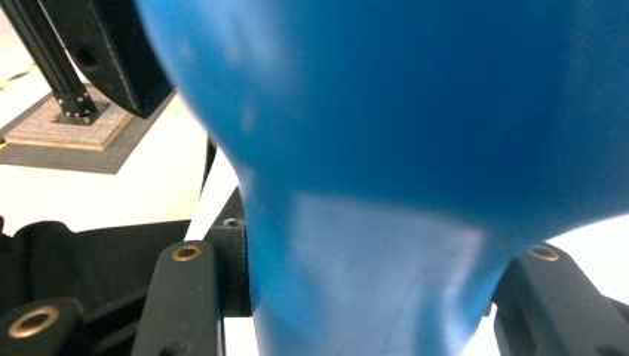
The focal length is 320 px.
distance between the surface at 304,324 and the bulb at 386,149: 1.9 in.
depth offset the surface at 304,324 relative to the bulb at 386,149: 1.1 in.
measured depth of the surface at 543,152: 1.8 in.
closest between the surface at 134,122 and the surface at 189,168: The surface at 189,168.
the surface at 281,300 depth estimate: 2.9 in.
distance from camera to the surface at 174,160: 49.4 in.
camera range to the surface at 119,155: 49.9 in.
